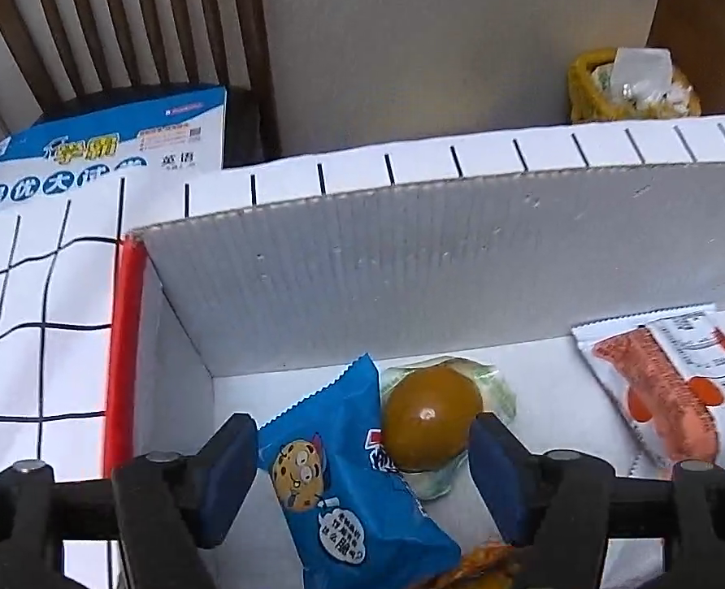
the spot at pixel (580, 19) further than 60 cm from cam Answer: yes
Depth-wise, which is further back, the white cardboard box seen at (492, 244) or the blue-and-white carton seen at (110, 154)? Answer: blue-and-white carton
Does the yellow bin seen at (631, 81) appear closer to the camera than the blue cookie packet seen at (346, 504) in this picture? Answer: no
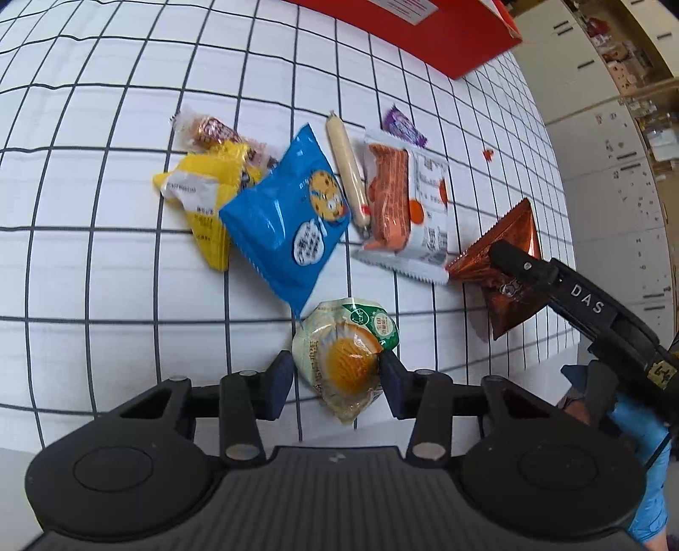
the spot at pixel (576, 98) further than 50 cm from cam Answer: yes
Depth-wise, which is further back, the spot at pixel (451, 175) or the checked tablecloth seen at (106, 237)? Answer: spot at pixel (451, 175)
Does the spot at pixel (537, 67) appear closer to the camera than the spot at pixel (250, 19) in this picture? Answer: no
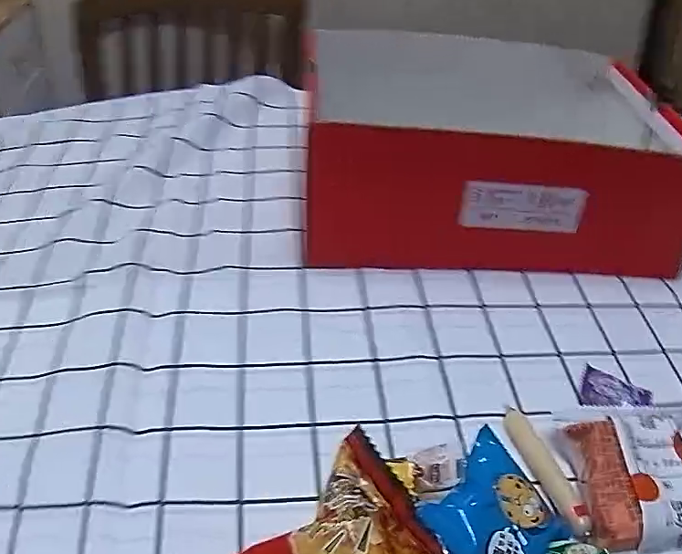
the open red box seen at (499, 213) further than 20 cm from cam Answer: yes
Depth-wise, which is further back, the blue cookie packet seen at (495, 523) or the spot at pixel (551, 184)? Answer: spot at pixel (551, 184)
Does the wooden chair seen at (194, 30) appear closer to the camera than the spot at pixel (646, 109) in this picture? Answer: no
